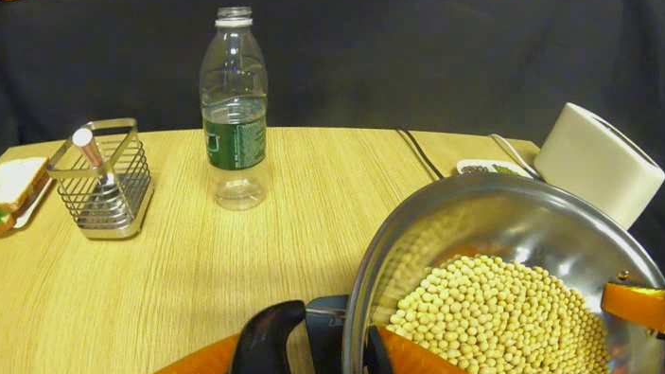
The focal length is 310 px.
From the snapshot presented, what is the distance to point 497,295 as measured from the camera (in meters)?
0.177

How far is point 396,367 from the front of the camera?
0.089m

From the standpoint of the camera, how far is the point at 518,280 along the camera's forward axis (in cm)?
18.7

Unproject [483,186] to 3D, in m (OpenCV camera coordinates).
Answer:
(0.099, -0.001, 0.178)

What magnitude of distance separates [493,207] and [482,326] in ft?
0.301

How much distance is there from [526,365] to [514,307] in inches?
2.01

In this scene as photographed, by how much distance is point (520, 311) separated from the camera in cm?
16.4

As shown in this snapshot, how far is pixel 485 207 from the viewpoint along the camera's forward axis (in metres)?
0.187

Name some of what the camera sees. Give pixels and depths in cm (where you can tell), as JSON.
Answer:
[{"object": "bottle", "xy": [234, 107]}, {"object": "steel pot", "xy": [512, 230], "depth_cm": 20.3}]

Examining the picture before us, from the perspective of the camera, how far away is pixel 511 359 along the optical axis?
0.134 m

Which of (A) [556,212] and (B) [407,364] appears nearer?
(B) [407,364]

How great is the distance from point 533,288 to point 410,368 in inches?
6.16

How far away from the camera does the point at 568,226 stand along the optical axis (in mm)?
186

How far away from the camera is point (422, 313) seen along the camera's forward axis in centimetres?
16.1

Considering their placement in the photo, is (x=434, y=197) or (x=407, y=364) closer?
(x=407, y=364)

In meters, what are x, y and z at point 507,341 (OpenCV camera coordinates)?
(0.116, 0.112, 0.146)

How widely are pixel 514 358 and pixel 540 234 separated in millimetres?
115
